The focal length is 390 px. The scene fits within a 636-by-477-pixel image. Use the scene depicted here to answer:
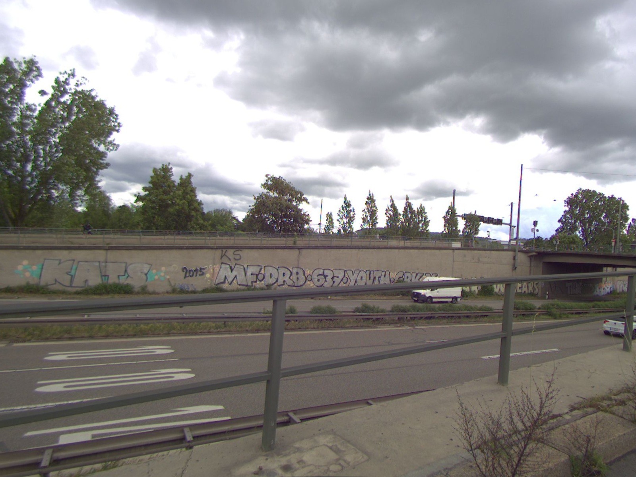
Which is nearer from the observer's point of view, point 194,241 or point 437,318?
point 437,318

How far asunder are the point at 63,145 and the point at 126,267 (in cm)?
1644

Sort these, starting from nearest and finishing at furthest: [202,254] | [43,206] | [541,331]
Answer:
[541,331] → [202,254] → [43,206]

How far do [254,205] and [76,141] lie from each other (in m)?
18.2

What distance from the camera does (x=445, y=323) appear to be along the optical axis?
24.9m

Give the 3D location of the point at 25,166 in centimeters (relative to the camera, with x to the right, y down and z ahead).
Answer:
(-2700, -636, 3683)

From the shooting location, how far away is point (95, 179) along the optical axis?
135 ft

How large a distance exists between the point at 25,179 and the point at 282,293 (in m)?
26.1

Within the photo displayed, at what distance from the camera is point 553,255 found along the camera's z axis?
57072 millimetres

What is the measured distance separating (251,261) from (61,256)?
14.1 meters

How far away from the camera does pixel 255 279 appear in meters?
35.5

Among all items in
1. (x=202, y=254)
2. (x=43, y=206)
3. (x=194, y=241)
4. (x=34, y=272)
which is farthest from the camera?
(x=43, y=206)

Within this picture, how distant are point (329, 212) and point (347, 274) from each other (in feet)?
47.7

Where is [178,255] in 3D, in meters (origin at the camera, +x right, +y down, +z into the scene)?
(-11.36, 1.37, 32.15)

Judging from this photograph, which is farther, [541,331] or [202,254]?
[202,254]

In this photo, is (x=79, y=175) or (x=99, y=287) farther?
(x=79, y=175)

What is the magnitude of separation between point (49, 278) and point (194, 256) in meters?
9.98

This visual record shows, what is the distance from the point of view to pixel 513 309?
31317 mm

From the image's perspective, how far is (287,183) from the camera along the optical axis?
46.8 meters

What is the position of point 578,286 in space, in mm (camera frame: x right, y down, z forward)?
(44675, 7885, 66119)

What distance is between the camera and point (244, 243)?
1370 inches

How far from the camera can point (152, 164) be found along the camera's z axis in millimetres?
40515

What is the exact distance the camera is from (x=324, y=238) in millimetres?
46710
